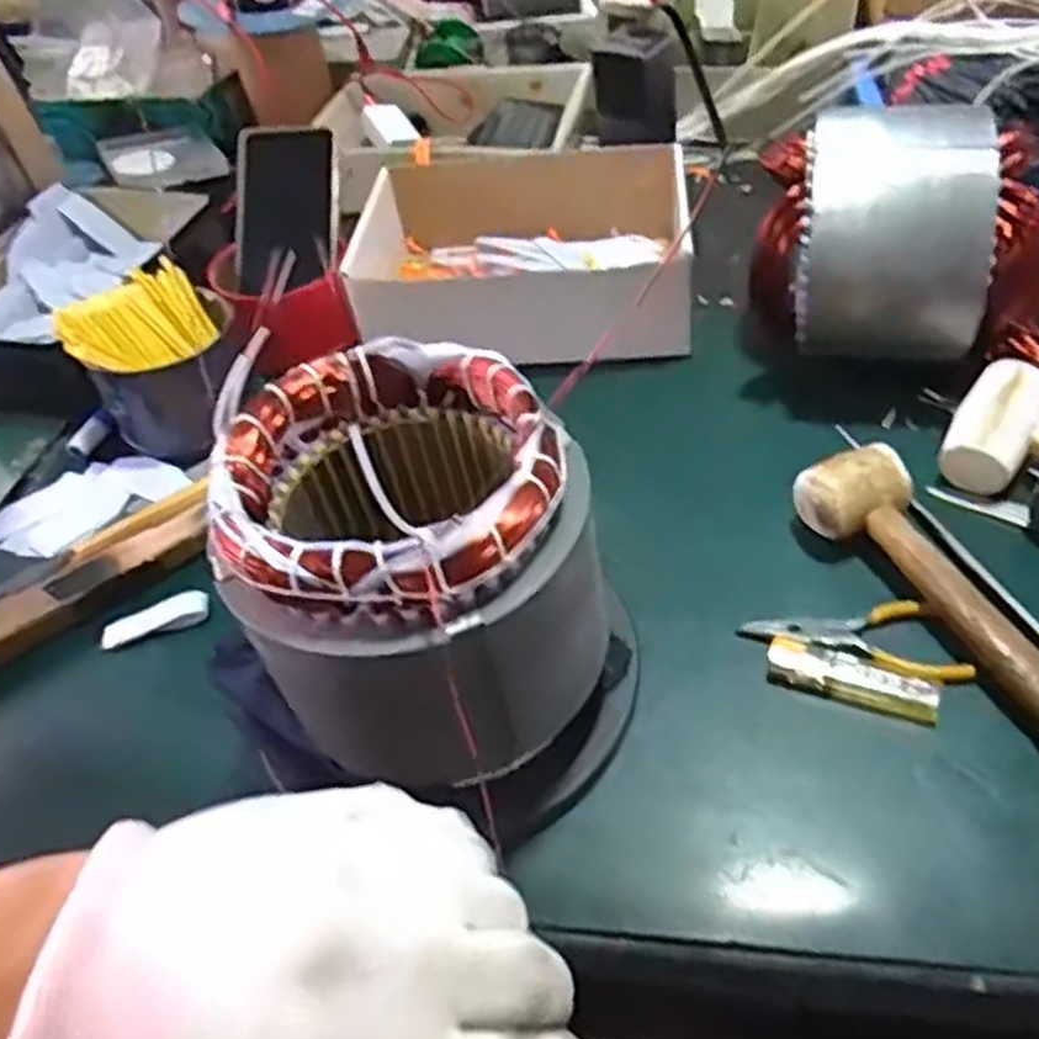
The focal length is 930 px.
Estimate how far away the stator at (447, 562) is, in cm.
42.4
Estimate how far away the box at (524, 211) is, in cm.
71.4
